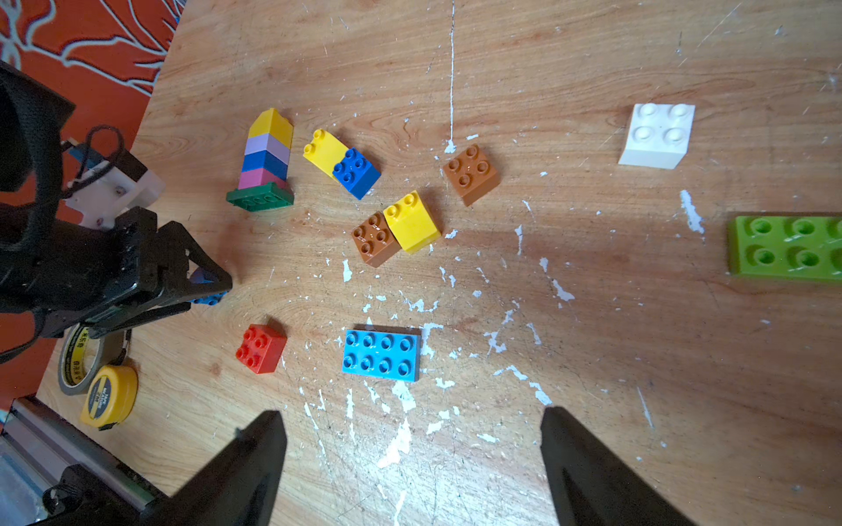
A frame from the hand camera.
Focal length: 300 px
To make the light blue long brick located at x=382, y=354's bounding box enclose the yellow tape measure as well, do you extend it on the left or right side?
Answer: left
If I want to set a napkin beside the yellow tape measure on the side away from the light blue long brick located at x=382, y=354, which side of the yellow tape measure is that in the image, right or left?
Answer: left
If you kept only the pixel columns with index below width / 2, would the tape roll still be visible?
Answer: yes
